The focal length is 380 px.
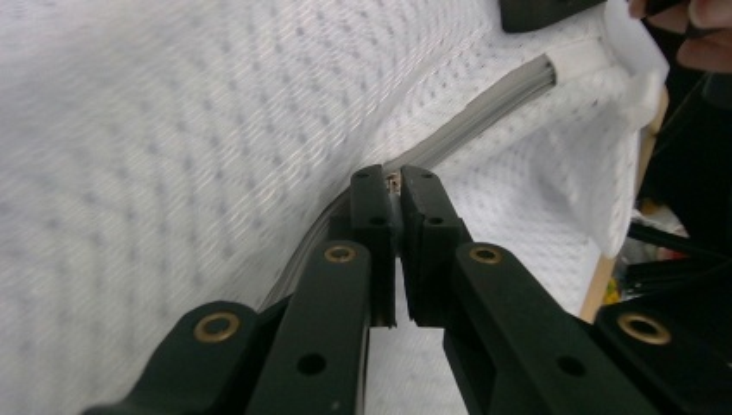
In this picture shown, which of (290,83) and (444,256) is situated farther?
(290,83)

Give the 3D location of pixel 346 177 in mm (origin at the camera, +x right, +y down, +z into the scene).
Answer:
(-6, -9, 113)

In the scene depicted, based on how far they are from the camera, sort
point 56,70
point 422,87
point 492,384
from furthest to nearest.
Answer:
point 422,87
point 56,70
point 492,384

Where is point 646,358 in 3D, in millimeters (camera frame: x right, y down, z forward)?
(41, 22, 54)

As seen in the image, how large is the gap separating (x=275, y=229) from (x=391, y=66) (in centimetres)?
7.2

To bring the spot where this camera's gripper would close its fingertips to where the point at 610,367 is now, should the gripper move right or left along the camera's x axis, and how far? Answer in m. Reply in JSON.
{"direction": "right", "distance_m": 0.028}

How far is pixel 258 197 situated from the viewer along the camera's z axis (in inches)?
4.07

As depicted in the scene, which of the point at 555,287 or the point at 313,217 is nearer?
the point at 313,217

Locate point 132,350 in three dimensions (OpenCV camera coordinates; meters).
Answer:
(-0.053, 0.032, 0.085)

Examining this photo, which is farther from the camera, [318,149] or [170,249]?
[318,149]

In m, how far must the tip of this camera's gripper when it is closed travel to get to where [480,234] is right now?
0.052

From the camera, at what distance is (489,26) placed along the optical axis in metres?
0.162

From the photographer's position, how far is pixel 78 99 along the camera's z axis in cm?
8.8

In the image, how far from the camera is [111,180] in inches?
3.43

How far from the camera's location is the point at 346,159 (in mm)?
112

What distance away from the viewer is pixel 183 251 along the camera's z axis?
0.303 feet

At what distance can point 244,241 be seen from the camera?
10.1cm

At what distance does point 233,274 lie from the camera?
9.7cm

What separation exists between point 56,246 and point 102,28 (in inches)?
2.18

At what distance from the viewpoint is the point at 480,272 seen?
0.227 feet

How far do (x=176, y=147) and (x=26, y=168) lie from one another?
0.030m

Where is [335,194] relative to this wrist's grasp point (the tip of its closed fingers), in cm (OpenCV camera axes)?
(-1.4, 0.1, 0.3)

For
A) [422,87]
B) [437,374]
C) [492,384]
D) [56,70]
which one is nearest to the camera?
[492,384]

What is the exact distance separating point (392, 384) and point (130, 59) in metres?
0.111

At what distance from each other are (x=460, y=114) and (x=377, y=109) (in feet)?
0.109

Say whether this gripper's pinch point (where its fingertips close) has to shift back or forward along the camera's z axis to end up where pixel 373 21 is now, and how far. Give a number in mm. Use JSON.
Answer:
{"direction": "forward", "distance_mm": 26}
